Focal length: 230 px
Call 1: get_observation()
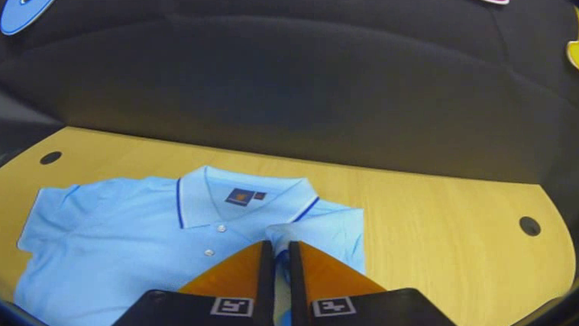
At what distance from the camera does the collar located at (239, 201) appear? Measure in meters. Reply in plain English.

Along the camera's viewing axis, the collar located at (239, 201) is 0.286 metres out.

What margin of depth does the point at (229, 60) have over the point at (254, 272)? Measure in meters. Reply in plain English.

The extra depth of the point at (229, 60) over the point at (254, 272) is 0.127 metres.

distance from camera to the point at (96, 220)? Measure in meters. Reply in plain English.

The camera's distance to the point at (96, 220) comes out to 0.226 metres.

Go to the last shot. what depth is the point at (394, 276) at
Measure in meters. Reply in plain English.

The point at (394, 276) appears at a camera distance of 0.207 metres.

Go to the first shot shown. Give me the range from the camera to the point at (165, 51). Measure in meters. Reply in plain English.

The camera is separated from the point at (165, 51) by 0.219 metres.

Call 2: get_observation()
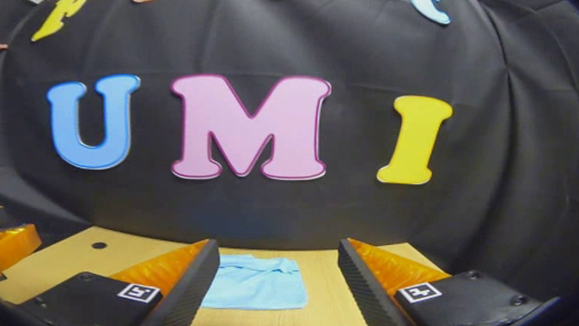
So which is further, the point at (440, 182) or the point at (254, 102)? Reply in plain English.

In terms of distance to the camera, between the point at (440, 182) and the point at (254, 102) the larger belongs to the point at (440, 182).

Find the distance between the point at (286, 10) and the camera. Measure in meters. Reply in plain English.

The range from the camera to the point at (286, 10) is 0.422 metres.

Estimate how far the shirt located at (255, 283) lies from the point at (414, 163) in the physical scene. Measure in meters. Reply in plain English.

The direct distance between the point at (414, 163) and the shirt located at (255, 283) works out to 0.565 metres.

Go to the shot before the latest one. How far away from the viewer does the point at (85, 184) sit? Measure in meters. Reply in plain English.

In camera coordinates, the point at (85, 184) has a depth of 0.274 metres.

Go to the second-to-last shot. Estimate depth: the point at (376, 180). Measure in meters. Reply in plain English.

The distance between the lens and the point at (376, 180) is 0.359 metres.

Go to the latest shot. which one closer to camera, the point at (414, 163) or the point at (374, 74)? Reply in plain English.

Looking at the point at (414, 163) and the point at (374, 74), the camera sits closer to the point at (374, 74).

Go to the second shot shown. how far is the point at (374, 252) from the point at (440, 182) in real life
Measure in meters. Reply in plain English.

A string stretched from the point at (440, 182) to the point at (374, 252) would measure 0.646 metres.

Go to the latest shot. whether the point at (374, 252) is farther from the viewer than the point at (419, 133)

No

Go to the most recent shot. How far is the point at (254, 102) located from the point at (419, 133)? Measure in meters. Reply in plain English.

The vector from the point at (254, 102) to the point at (419, 133) has a length of 0.435 metres.

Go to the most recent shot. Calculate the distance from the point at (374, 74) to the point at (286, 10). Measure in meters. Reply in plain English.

From the point at (374, 74) to the point at (286, 10) it is 0.270 metres.

